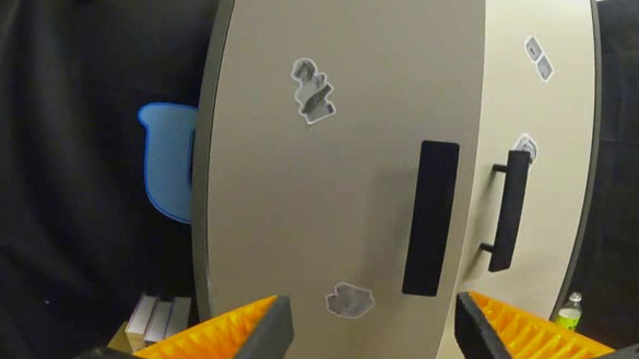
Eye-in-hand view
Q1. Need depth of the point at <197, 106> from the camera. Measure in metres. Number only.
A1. 0.846

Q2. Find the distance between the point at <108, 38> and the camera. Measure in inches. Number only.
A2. 28.4

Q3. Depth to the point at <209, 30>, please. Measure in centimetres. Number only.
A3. 81.0

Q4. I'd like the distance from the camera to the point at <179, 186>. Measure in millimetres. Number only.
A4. 874

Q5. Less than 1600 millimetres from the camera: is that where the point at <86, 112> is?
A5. Yes.

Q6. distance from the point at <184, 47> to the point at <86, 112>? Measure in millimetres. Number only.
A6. 325

